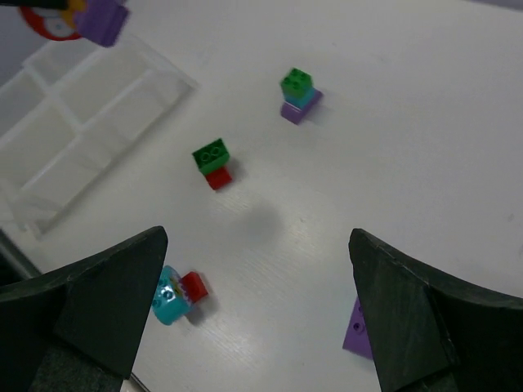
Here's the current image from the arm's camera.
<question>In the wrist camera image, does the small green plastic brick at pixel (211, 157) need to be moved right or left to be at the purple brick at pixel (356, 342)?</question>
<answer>Right</answer>
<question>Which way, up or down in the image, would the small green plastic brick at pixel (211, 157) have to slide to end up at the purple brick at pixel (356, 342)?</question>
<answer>Down</answer>
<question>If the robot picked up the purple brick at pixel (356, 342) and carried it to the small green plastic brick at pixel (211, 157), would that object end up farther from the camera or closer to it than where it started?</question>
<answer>Farther</answer>
